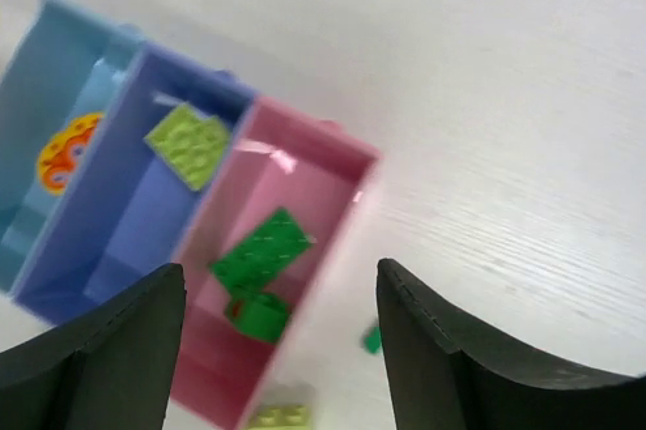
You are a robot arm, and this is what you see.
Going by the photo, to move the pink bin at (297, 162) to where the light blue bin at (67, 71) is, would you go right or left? left
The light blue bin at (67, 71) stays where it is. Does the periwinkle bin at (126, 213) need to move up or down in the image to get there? up
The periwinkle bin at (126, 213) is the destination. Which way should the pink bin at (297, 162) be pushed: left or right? left
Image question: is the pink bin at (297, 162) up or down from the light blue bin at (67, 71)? down
